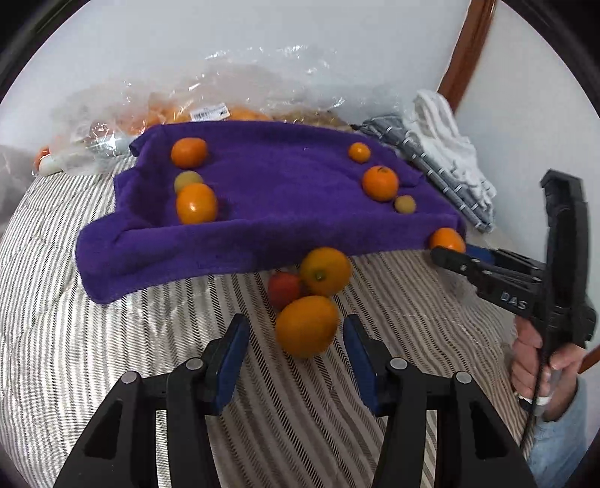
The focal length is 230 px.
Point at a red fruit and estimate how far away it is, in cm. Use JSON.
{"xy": [284, 289], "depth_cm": 13.1}
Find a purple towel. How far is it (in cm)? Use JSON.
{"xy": [278, 187], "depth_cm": 22.1}
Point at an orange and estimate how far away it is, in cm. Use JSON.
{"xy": [306, 326], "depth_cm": 11.1}
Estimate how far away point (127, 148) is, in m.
0.212
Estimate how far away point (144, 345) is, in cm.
10.5
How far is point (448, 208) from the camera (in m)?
0.231
